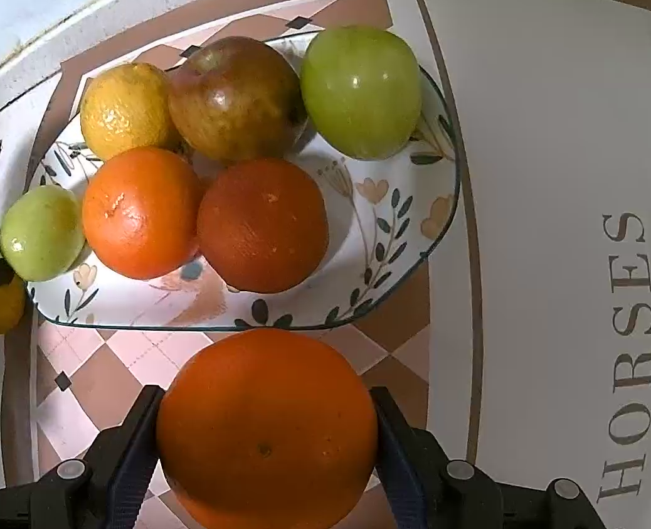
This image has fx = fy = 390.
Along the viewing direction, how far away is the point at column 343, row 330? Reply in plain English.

Looking through the camera, the point at column 343, row 330 is about 175 millimetres away.

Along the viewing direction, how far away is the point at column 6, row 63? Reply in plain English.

Looking through the camera, the point at column 6, row 63 is about 261 millimetres away.

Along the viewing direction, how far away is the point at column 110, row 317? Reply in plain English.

Looking through the camera, the point at column 110, row 317 is about 178 millimetres away.

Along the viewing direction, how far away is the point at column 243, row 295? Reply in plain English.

Looking through the camera, the point at column 243, row 295 is about 175 millimetres away.

